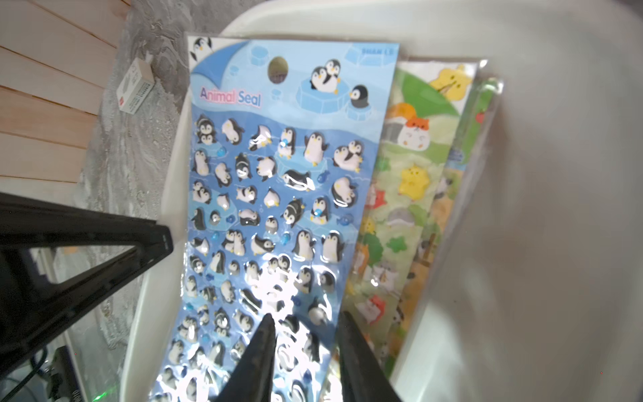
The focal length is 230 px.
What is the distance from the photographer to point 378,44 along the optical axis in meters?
0.082

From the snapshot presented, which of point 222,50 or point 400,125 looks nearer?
point 400,125

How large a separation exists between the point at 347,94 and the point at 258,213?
0.063m

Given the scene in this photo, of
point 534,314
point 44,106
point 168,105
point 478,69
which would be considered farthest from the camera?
point 44,106

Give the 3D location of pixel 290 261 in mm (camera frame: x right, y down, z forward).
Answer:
(-9, 26, 101)

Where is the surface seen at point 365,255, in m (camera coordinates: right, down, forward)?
(0.022, 0.021, 0.091)

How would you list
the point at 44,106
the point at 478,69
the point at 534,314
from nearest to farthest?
the point at 478,69 < the point at 534,314 < the point at 44,106

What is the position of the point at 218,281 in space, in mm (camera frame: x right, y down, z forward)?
(-48, 40, 118)

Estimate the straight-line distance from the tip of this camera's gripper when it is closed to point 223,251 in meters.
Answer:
0.056

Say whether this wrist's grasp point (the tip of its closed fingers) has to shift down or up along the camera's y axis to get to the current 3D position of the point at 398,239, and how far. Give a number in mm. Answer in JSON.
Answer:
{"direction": "up", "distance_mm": 36}

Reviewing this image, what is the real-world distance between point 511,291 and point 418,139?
78 millimetres

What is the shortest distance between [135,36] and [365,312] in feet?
1.313

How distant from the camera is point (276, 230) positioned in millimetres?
104

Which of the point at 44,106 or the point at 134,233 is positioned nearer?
the point at 134,233

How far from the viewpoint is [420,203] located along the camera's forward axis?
0.084m

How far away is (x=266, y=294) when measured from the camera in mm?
107

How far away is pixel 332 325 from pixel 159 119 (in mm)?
274

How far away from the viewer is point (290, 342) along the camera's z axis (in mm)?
101

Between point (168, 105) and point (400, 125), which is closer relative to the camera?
point (400, 125)

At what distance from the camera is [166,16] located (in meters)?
0.257

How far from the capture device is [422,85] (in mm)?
79

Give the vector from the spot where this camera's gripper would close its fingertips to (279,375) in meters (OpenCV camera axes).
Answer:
(-0.015, 0.025, 0.008)

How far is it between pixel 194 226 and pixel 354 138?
3.68 inches

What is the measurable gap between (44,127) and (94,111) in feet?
0.220

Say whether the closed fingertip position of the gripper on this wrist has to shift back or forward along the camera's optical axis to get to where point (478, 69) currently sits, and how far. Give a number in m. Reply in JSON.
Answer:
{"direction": "back", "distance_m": 0.021}

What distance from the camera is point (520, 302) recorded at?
9.7 centimetres

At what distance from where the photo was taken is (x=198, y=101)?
0.368 ft
